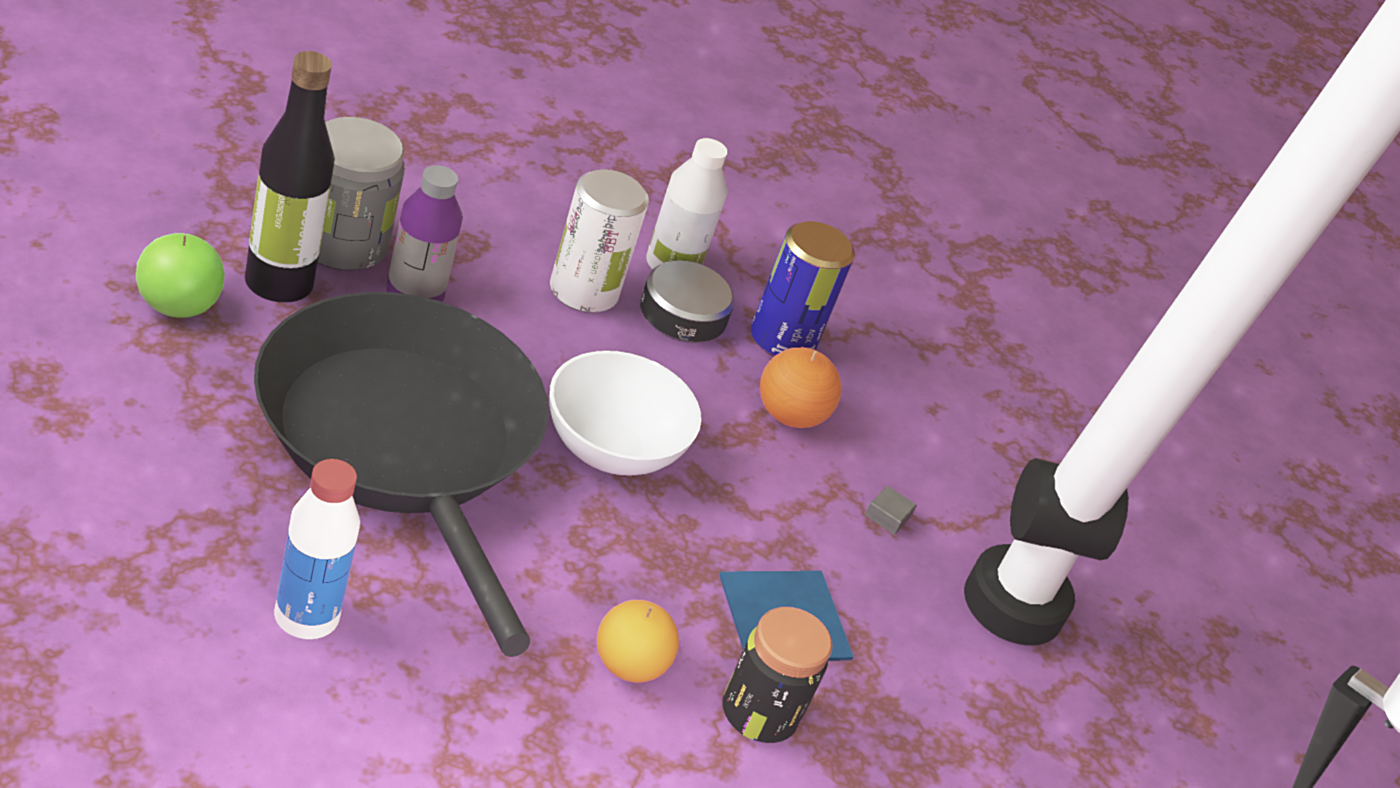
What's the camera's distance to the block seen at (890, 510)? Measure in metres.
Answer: I'd estimate 1.60 m.
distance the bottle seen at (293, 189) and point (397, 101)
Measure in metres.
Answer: Straight line: 0.37 m.
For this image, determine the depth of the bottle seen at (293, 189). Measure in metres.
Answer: Roughly 1.53 m from the viewpoint.
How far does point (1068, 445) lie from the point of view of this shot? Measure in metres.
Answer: I'd say 1.76 m.
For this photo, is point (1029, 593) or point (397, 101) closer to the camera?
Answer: Point (1029, 593), by the look of it.
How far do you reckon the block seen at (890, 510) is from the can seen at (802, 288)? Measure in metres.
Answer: Around 0.22 m, point to point.
